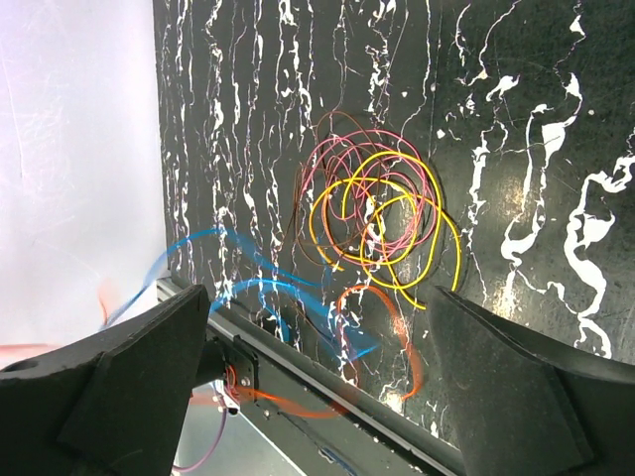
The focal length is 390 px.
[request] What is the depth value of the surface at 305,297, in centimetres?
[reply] Its depth is about 45.5 centimetres.
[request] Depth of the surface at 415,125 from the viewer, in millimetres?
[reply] Around 314 millimetres.
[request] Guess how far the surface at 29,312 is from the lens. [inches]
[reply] It's about 27.8 inches away.
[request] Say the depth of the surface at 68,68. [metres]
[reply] The depth is 0.670 metres.
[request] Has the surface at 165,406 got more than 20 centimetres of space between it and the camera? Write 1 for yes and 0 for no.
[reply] 0
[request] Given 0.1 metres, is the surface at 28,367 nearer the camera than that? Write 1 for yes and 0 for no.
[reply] 1
